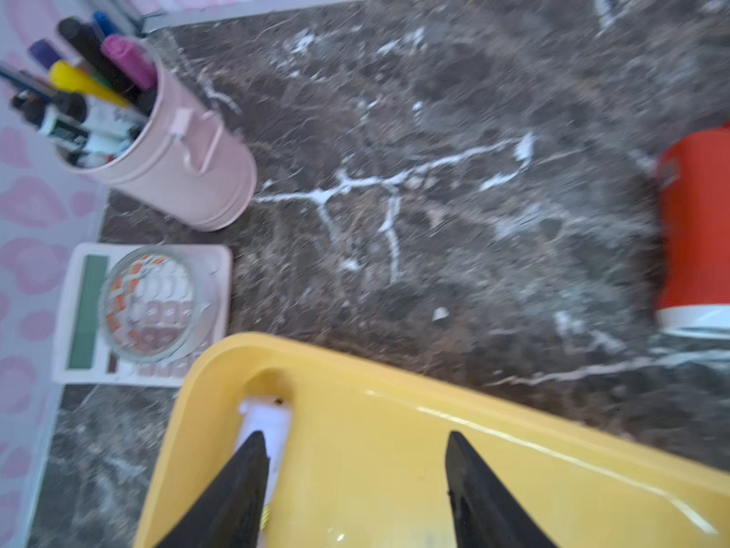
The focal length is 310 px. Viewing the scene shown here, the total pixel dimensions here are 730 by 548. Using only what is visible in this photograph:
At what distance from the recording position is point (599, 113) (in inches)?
9.63

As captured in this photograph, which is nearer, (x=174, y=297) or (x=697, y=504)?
(x=697, y=504)

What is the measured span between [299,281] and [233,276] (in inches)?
2.66

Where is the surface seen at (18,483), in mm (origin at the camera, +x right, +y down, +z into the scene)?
(-398, 225, 340)

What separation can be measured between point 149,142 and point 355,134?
16.5cm

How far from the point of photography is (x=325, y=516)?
0.229 m

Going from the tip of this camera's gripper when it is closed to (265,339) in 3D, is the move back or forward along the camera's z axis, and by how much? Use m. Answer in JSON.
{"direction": "forward", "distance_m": 0.096}

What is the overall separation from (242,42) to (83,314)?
306 mm

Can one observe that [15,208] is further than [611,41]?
Yes

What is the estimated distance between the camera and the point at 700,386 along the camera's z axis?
20.2 cm

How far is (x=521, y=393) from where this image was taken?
0.724 feet

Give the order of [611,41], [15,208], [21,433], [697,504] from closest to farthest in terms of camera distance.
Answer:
1. [697,504]
2. [611,41]
3. [15,208]
4. [21,433]

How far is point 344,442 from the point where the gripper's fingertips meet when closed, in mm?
158

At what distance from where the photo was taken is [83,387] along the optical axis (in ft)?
0.984

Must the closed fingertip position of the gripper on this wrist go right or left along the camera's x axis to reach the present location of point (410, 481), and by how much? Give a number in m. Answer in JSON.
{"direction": "right", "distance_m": 0.035}

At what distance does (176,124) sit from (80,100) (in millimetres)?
48

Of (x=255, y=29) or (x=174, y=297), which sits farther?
(x=255, y=29)

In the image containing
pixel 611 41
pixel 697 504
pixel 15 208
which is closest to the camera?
pixel 697 504

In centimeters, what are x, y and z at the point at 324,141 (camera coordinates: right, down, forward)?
(-3.9, -11.8, 29.1)

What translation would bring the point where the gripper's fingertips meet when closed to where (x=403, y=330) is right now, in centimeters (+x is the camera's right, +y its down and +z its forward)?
(3.3, -0.8, 15.0)

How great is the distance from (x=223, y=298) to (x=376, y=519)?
0.205 meters

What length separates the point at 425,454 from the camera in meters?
0.224

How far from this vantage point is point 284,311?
269mm

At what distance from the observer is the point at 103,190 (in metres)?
0.338

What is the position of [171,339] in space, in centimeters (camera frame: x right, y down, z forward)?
(-17.1, 5.4, 26.6)

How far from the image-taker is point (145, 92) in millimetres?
197

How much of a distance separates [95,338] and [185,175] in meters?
0.170
